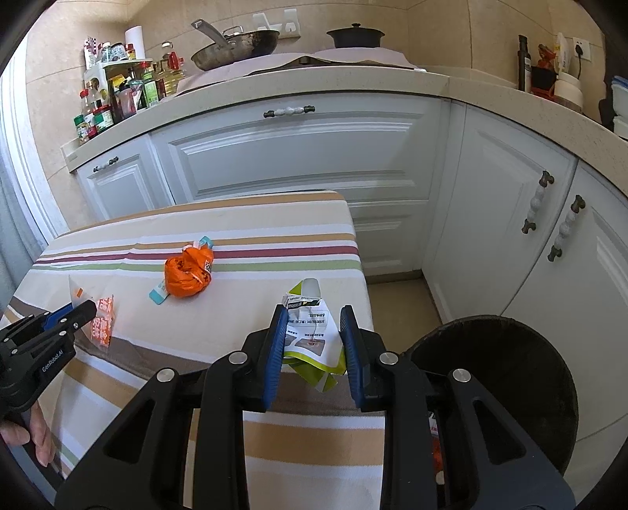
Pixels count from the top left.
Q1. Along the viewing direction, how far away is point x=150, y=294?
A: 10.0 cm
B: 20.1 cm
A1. B

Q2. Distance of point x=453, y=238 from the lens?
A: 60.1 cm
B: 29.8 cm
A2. A

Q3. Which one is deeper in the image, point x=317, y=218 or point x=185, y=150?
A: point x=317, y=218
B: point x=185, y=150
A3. B

